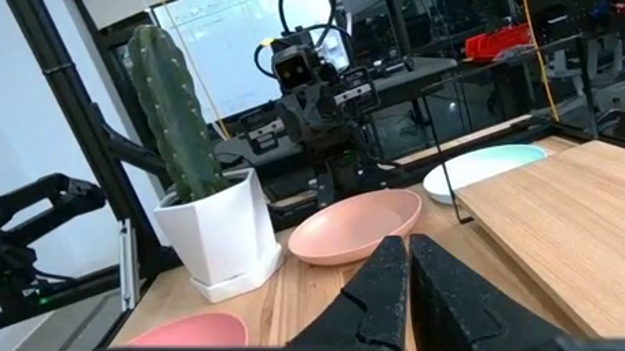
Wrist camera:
* **the spot at pixel (216,66) depth estimate (centimeters):** 354.4
* **the spot at pixel (218,197) observed depth (centimeters):** 56.6
* **camera proximity the spot at pixel (353,98) vs the spot at pixel (230,106):** spot at pixel (353,98)
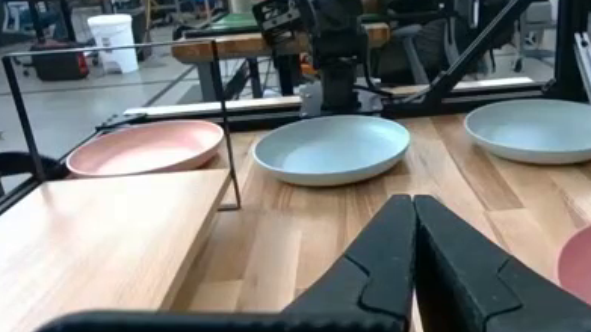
* **the spot at pixel (37,100) depth estimate (centimeters):** 425.5
* **the spot at pixel (337,172) observed depth (centimeters):** 52.6
* **camera proximity the spot at pixel (18,275) vs the spot at pixel (254,234):** spot at pixel (18,275)
